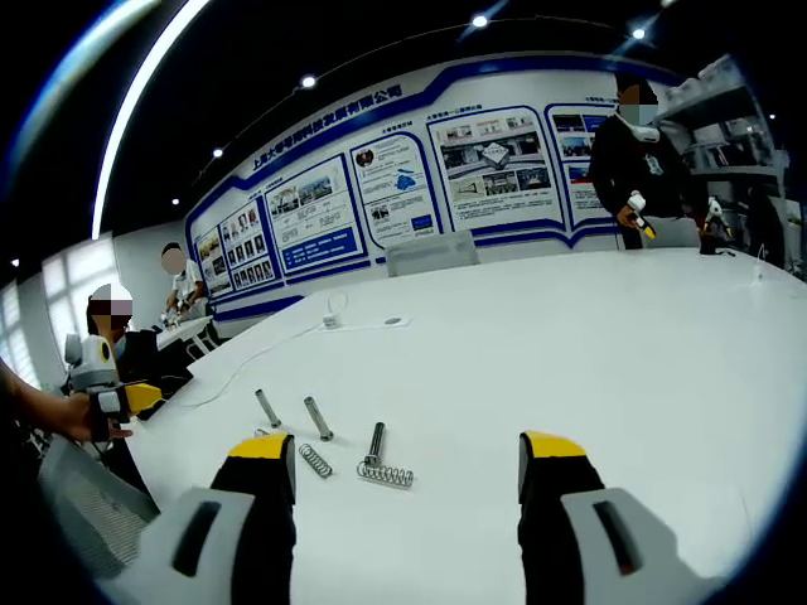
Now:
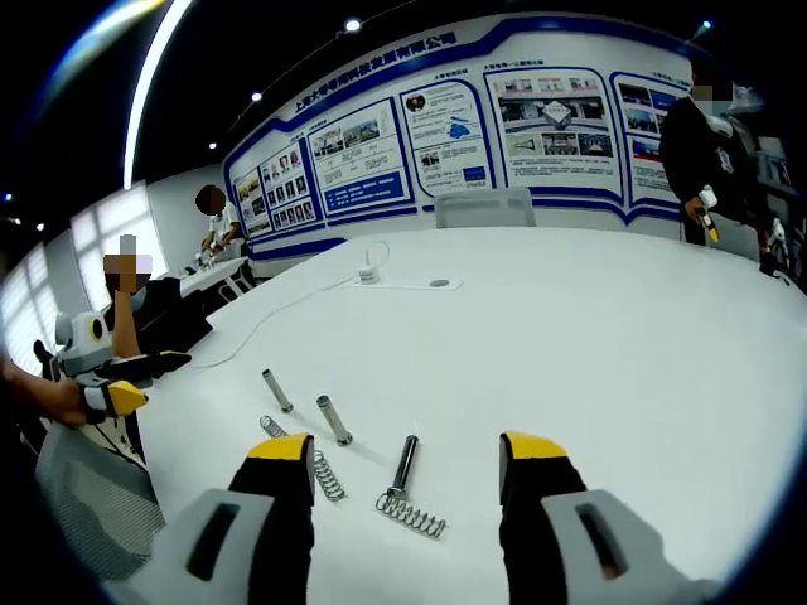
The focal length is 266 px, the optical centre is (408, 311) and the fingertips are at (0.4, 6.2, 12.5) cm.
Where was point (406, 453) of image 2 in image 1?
[376, 435]
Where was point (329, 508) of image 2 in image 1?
[320, 483]
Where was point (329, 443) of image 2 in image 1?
[314, 440]
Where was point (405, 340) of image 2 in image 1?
[368, 365]
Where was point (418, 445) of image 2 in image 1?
[385, 430]
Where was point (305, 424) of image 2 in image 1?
[293, 431]
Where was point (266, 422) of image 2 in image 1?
[260, 433]
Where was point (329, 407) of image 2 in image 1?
[314, 406]
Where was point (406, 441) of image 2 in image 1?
[375, 427]
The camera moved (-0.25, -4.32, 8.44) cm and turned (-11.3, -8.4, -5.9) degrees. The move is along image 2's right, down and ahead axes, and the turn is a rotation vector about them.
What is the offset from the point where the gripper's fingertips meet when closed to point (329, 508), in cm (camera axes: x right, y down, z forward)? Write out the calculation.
Same point in image 1: (320, 483)
Lens distortion: too large to triangulate
Depth ≈ 16.3 cm
Right of the camera ≈ -6.3 cm
Down from the camera ≈ 15.8 cm
Offset = (right, down, depth) - fingertips = (-6.3, 15.8, 16.3) - (0.4, 6.2, 12.5) = (-6.7, 9.6, 3.8) cm
Would the fingertips close on that exact spot? no
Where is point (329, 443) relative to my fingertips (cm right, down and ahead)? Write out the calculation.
Same point in image 1: (314, 440)
Lens distortion: significant, but it mostly cancels in the depth
With the camera's turn undone = (314, 440) rotated by (11.3, 8.4, 5.9) degrees = (352, 369)
Disparity in y = 369 - 443 = -74 px
Pixels from centre = 369 - 311 = 58 px
Depth = (focal length * move down - pixels from centre * move ahead) / disparity = (266 * (-4.32) - 58 * 8.44) / (-74) = (-1149.12 - 489.52) / (-74) = -1638.64 / (-74) = 22.1 cm
Right of the camera ≈ -7.4 cm
Down from the camera ≈ 12.3 cm
Offset = (right, down, depth) - fingertips = (-7.4, 12.3, 22.1) - (0.4, 6.2, 12.5) = (-7.8, 6.1, 9.6) cm
Would the fingertips close on that exact spot? no
